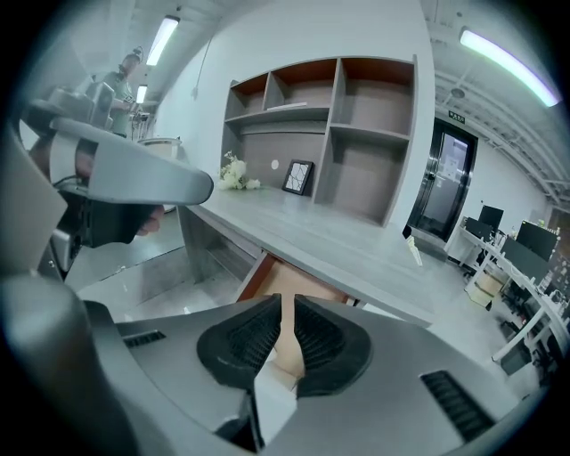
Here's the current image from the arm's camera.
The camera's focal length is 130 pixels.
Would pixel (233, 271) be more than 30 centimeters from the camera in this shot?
yes
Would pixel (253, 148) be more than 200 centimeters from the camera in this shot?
no
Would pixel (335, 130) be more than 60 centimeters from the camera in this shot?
no
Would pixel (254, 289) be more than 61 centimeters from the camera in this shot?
no
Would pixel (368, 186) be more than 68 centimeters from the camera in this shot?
no
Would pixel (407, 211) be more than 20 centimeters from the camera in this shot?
yes
